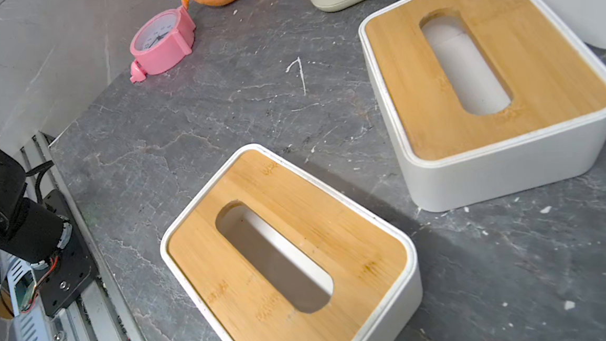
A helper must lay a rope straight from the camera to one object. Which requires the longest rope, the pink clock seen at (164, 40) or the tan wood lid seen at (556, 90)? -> The pink clock
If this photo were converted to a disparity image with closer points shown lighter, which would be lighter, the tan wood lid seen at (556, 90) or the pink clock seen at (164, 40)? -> The tan wood lid
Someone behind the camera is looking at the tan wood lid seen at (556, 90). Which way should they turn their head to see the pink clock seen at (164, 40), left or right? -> Left
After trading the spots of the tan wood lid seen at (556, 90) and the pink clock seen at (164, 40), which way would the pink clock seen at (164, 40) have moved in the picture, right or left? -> Right
